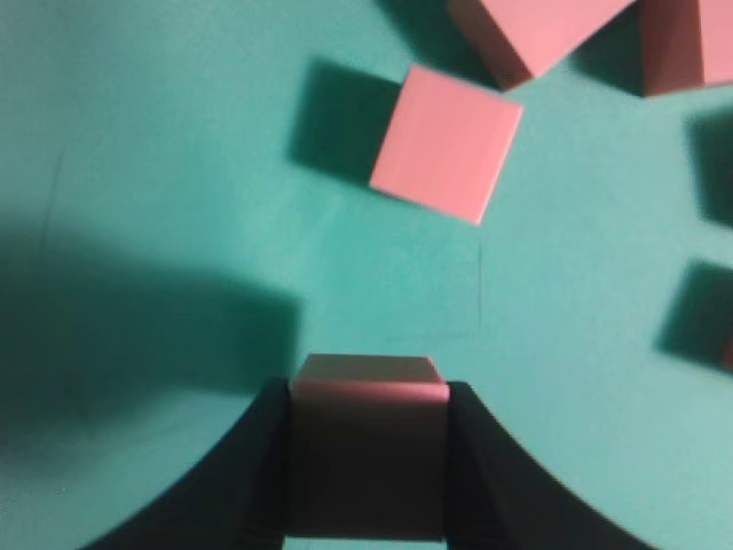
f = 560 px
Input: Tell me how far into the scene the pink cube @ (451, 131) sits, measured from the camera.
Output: 0.136m.
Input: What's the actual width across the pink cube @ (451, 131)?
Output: 0.029m.
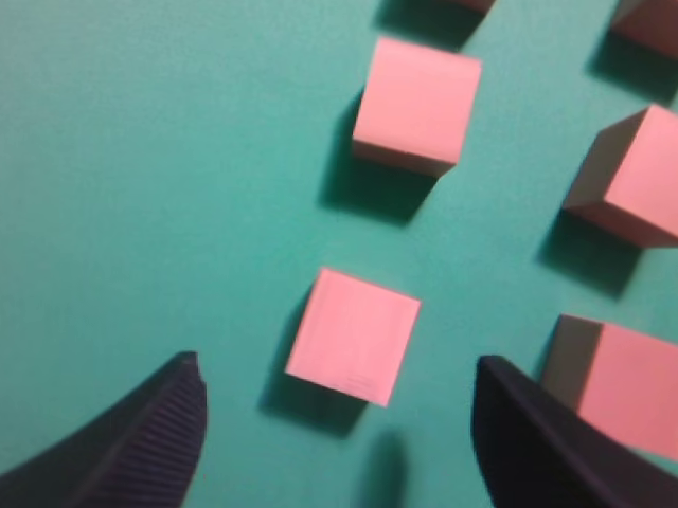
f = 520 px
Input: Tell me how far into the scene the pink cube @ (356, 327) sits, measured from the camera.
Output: 0.151m.
